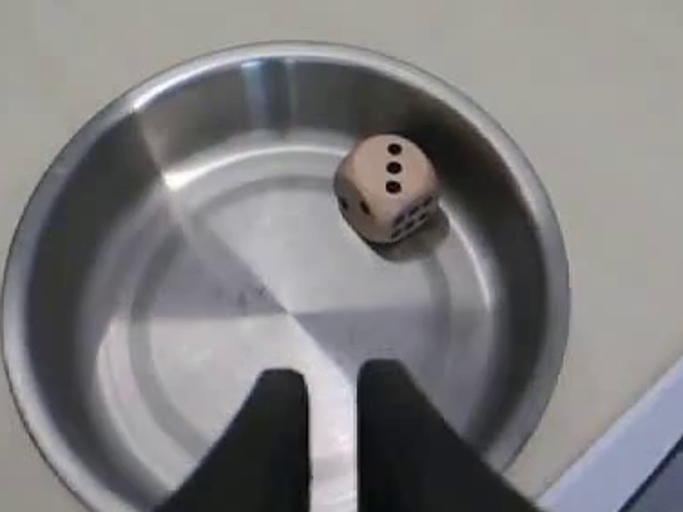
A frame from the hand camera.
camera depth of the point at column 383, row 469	3.6 in.
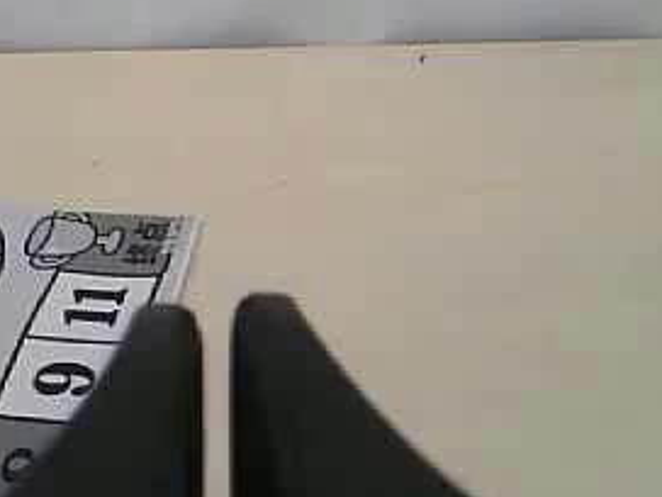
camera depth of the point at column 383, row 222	21.9 in.
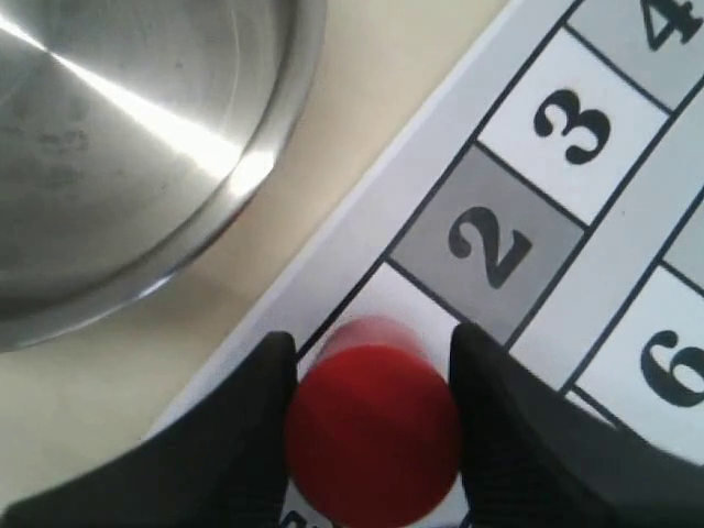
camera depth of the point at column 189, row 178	6.7 in.
